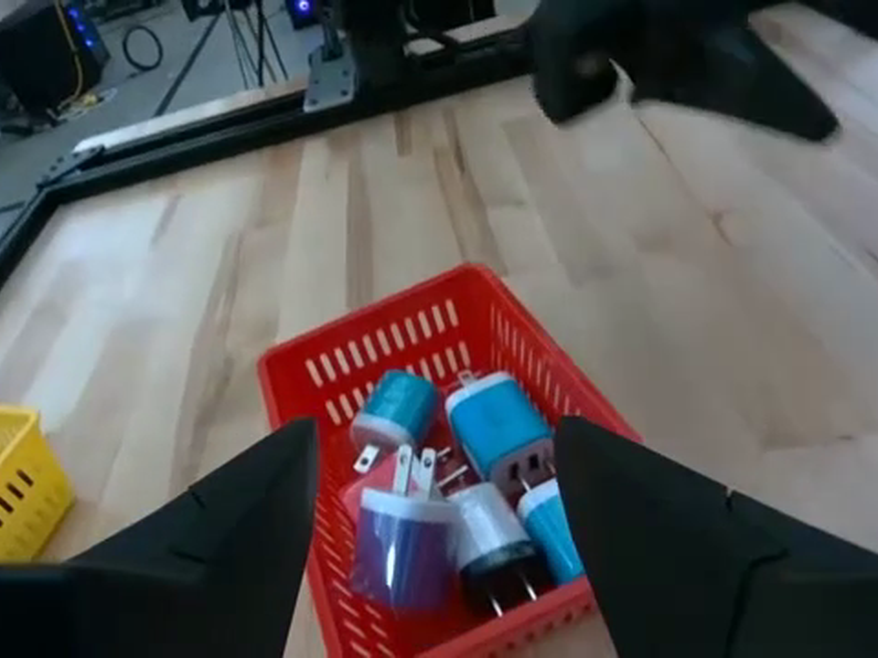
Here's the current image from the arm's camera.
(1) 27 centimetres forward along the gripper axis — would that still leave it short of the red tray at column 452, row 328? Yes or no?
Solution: no
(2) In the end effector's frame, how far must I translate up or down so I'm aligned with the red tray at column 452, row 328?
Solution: 4.0 centimetres down
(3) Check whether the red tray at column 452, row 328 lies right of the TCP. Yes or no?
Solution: yes
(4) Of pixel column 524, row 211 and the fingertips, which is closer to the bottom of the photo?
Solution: the fingertips
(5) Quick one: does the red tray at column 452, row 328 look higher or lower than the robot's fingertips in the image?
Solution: higher
